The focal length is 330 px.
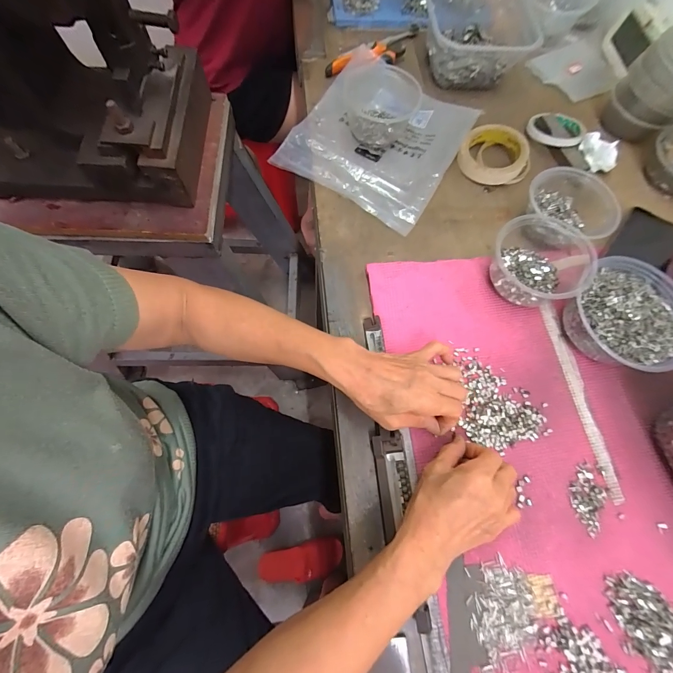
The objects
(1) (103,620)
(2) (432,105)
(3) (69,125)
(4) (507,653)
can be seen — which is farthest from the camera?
(2) (432,105)

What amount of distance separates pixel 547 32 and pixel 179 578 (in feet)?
3.602

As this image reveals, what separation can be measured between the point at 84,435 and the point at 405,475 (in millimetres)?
285

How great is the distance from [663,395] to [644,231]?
323 millimetres

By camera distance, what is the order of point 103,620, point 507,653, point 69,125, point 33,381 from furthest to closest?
point 69,125
point 507,653
point 103,620
point 33,381

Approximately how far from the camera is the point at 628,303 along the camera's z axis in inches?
14.36

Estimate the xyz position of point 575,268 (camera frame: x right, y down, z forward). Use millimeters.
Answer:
(320, -92, 436)

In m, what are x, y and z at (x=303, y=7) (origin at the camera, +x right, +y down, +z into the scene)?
(-0.063, -0.621, 0.615)

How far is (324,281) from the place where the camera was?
1.434 feet

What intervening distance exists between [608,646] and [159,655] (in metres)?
0.498

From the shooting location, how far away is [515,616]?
311mm

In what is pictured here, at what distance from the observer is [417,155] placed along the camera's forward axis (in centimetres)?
50.7

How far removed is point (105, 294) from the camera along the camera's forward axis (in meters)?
0.260

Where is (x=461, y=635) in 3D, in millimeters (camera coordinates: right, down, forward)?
(118, 282, 308)

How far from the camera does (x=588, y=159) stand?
0.509 meters

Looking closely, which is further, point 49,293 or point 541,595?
point 541,595

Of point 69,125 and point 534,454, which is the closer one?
point 534,454

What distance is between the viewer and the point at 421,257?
0.444 metres

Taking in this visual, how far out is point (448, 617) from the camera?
0.312 m

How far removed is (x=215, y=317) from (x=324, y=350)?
0.401 feet

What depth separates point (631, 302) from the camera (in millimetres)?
366

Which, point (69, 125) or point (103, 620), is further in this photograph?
point (69, 125)

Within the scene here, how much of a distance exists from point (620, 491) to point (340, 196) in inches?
19.43
